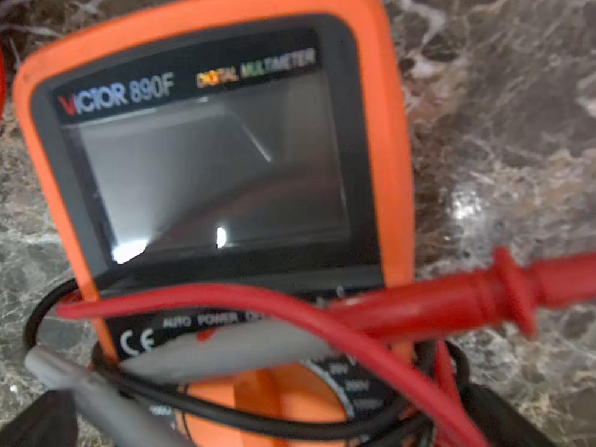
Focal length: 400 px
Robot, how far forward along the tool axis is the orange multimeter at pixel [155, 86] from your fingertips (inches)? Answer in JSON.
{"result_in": 0.7}
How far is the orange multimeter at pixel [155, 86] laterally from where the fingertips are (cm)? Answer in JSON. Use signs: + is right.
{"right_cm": -2.3}
